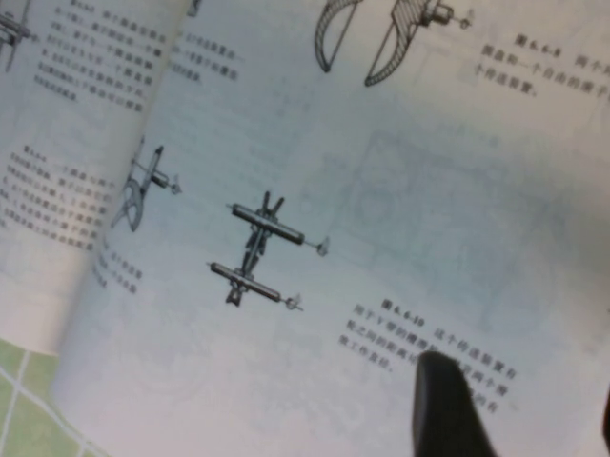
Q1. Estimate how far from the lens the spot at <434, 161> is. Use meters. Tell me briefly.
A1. The spot at <434, 161> has a depth from the camera of 0.157 meters.

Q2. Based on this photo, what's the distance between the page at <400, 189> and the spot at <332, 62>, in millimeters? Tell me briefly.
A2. The straight-line distance between the page at <400, 189> and the spot at <332, 62> is 42 millimeters.

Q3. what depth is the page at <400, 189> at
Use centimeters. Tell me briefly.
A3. The range from the camera to the page at <400, 189> is 16.0 centimeters.

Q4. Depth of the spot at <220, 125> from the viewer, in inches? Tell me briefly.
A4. Relative to the camera, the spot at <220, 125> sits at a depth of 7.0 inches.

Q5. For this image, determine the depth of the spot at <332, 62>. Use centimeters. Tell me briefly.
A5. The distance between the lens and the spot at <332, 62> is 16.5 centimeters.

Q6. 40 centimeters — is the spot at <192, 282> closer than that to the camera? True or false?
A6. true

